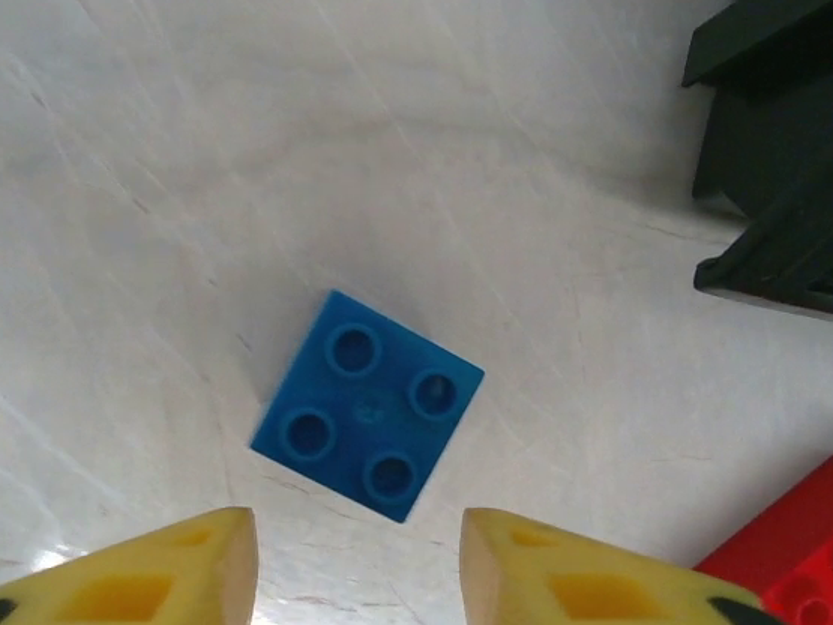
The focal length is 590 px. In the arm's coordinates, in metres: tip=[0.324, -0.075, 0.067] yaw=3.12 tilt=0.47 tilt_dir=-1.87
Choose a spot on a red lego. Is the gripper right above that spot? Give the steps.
Red lego: pixel (785, 556)
Where the gripper would land: (349, 514)
Error right in the picture ≈ 0.108 m
Error up in the picture ≈ -0.023 m
Picture right, in the arm's axes = (cos(yaw), sin(yaw)) = (cos(3.12), sin(3.12)) = (-1.000, 0.022)
Picture up, in the arm's axes = (-sin(yaw), cos(yaw)) = (-0.022, -1.000)
Move = error right × picture right + error up × picture up = 0.108 × (-1.000, 0.022) + (-0.023) × (-0.022, -1.000) = (-0.107, 0.025) m
New position = tip + move = (0.324, -0.075) + (-0.107, 0.025) = (0.217, -0.050) m
Length of the move = √((-0.107)² + 0.025²) = 0.110 m
Lined up (within 0.02 m)? 0.110 ≥ 0.02, so no
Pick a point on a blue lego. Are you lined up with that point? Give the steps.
Blue lego: pixel (368, 406)
Where the gripper would land: (349, 514)
Error right in the picture ≈ 0.004 m
Error up in the picture ≈ 0.019 m
Picture right, in the arm's axes = (cos(yaw), sin(yaw)) = (cos(3.12), sin(3.12)) = (-1.000, 0.022)
Picture up, in the arm's axes = (-sin(yaw), cos(yaw)) = (-0.022, -1.000)
Move = error right × picture right + error up × picture up = 0.004 × (-1.000, 0.022) + 0.019 × (-0.022, -1.000) = (-0.004, -0.019) m
New position = tip + move = (0.324, -0.075) + (-0.004, -0.019) = (0.320, -0.094) m
Length of the move = √((-0.004)² + (-0.019)²) = 0.019 m
Lined up (within 0.02 m)? 0.019 < 0.02, so yes
